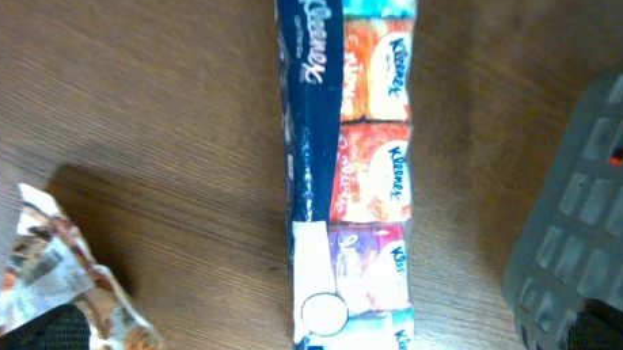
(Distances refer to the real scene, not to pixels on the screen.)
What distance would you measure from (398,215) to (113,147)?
17.8cm

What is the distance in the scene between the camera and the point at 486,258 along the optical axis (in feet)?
1.019

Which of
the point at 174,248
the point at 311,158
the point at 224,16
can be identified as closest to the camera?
the point at 311,158

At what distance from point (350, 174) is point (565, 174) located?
14.8 cm

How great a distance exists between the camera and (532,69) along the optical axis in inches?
11.33

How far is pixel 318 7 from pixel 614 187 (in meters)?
0.180

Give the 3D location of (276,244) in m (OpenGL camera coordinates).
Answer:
(-0.023, -0.047, -0.298)

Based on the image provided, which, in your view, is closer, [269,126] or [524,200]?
[269,126]

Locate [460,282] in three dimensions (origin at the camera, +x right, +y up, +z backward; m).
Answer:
(0.109, -0.079, -0.313)

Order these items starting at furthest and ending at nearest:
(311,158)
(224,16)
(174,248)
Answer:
(174,248) > (224,16) > (311,158)

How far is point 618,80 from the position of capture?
0.250 m

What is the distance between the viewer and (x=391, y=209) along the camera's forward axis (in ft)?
0.775

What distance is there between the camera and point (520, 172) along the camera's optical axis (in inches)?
11.83

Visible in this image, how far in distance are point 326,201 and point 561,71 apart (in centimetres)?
19.4

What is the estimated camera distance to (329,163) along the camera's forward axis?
229 mm

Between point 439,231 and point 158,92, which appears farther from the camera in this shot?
point 439,231

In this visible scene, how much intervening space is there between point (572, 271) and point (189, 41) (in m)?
0.257

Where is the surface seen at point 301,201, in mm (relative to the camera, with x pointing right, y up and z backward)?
(-4, -14, -234)

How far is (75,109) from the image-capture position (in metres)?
0.274

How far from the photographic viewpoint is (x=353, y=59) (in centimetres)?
22.0

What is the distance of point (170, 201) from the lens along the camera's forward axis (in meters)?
0.288

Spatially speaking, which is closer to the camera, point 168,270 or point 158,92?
point 158,92

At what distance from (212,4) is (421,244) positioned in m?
0.207
